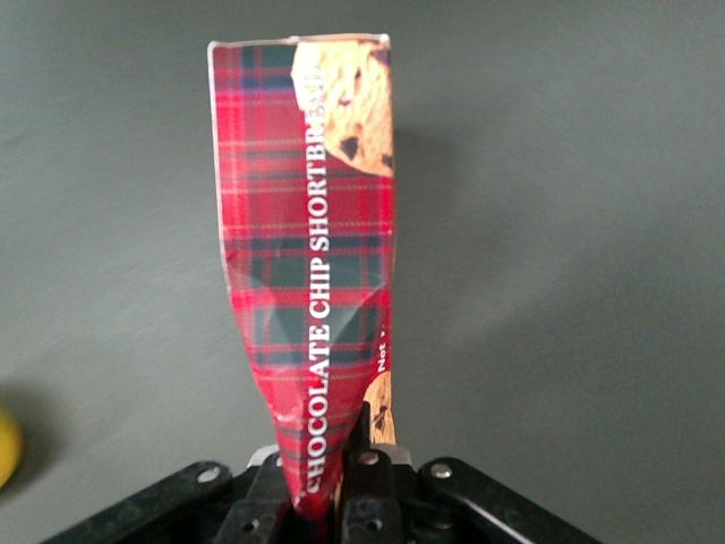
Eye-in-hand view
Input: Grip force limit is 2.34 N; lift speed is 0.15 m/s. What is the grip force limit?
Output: 2.34 N
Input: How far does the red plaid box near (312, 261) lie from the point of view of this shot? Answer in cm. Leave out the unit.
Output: 8.8
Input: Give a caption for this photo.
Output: A black gripper holds a red plaid package of chocolate chip shortbread over a plain grey surface.
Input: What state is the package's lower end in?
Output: Its lower end is squeezed inward and narrowed.
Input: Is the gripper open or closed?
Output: The gripper is closed on a red plaid package.
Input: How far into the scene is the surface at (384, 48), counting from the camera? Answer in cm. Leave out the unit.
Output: 8.2
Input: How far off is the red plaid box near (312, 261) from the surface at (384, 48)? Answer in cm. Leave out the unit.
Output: 4.3
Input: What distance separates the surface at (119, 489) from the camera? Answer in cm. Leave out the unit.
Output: 21.2
